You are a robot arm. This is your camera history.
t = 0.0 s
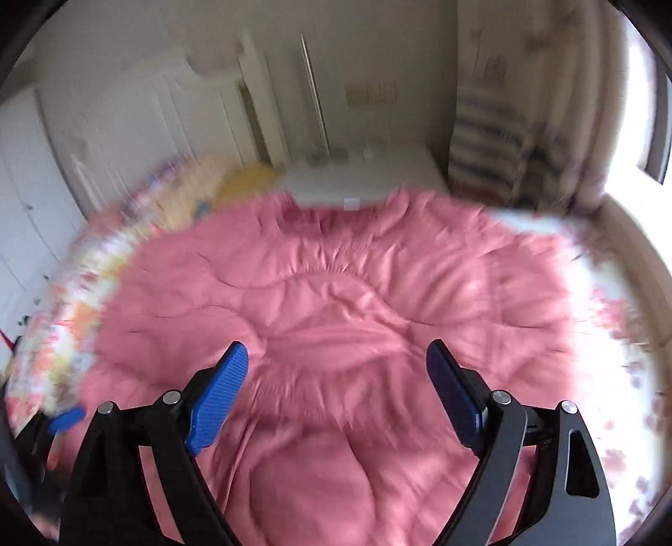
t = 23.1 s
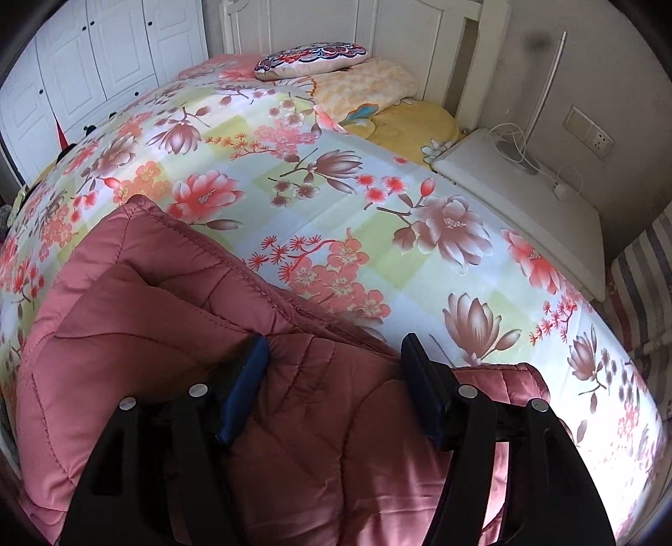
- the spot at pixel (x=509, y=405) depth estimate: 0.066 m.
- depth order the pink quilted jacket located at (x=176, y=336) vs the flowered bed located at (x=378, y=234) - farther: The flowered bed.
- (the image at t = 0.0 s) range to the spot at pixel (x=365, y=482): 0.120 m.
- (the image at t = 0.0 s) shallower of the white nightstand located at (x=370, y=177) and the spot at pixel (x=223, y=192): The white nightstand located at (x=370, y=177).
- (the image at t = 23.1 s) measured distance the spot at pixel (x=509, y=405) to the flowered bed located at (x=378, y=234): 0.155 m.
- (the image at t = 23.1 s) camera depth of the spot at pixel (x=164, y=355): 0.080 m.
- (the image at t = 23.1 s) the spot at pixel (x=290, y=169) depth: 0.238 m.
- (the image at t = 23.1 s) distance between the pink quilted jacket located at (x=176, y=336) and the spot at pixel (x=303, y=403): 0.057 m.
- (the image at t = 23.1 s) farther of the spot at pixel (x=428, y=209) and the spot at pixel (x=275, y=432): The spot at pixel (x=428, y=209).
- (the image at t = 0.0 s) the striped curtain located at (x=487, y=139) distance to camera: 0.503 m.
